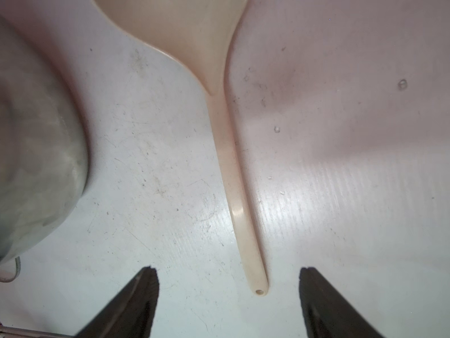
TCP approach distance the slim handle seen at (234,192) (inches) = 3.2
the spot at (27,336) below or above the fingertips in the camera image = below
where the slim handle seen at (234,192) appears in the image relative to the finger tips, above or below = above
